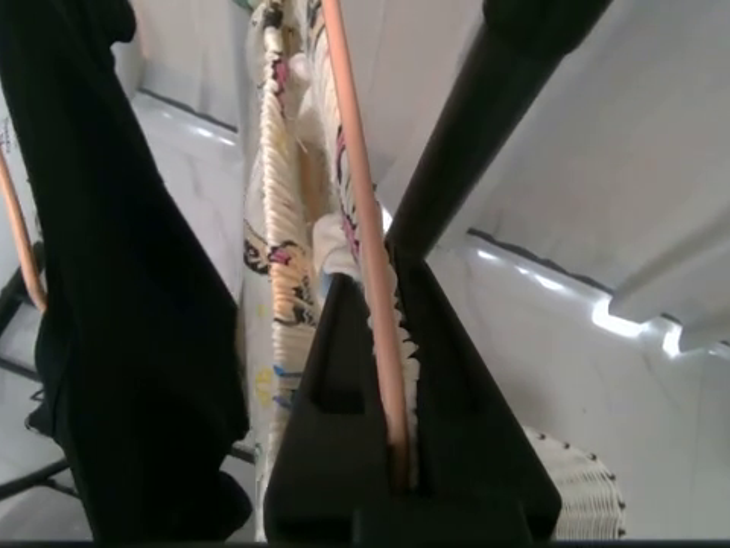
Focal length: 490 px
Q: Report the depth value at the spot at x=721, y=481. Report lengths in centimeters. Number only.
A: 120.4
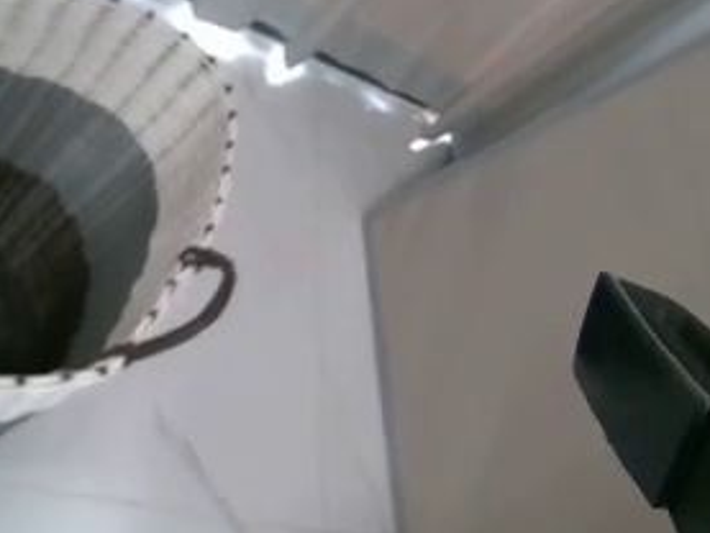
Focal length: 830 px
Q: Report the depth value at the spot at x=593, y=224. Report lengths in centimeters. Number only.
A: 128.0
